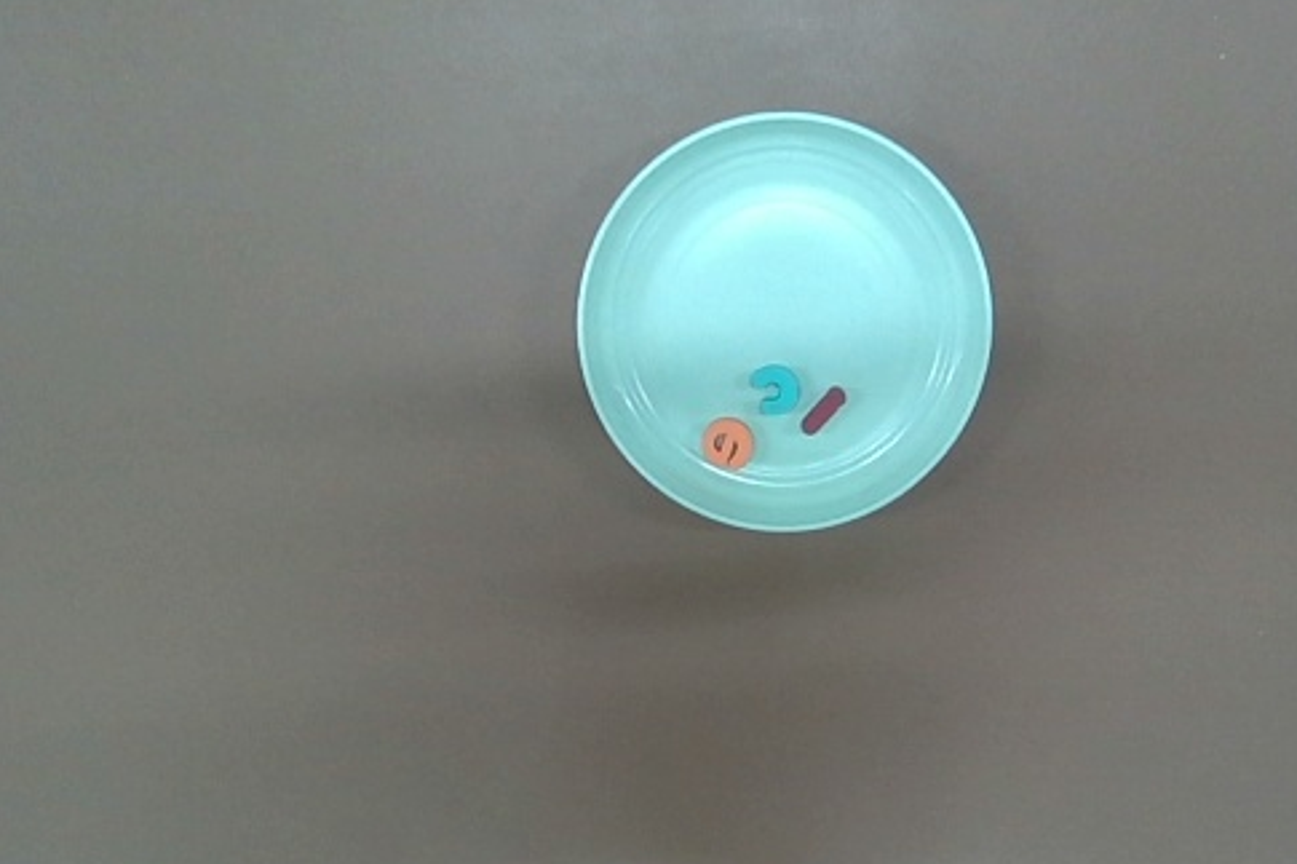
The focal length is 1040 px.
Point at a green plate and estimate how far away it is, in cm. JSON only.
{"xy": [712, 258], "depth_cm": 49.9}
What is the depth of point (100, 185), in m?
0.481
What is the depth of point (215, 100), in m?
0.470
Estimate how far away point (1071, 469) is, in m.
0.551
